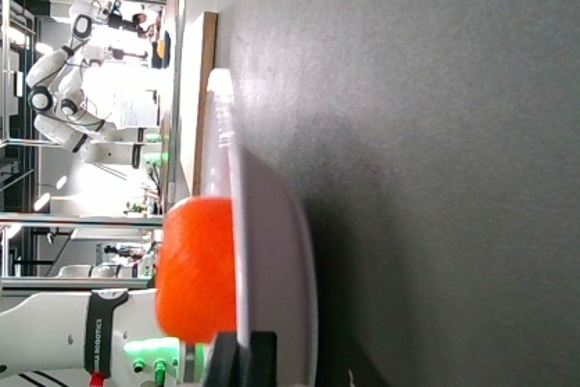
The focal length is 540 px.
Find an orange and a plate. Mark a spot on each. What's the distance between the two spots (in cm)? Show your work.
Orange: at (199, 269), depth ≈ 20.6 cm
Plate: at (278, 246), depth ≈ 17.4 cm
Gap in the image plane ≈ 3.2 cm
Depth gap = 20.6 − 17.4 = 3.2 cm
Total distance = √(gap in the image plane² + depth gap²) = √(3.2² + 3.2²) = 4.5 cm
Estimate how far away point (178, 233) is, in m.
0.22
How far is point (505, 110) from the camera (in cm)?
11.5
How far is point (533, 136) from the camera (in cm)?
10.6
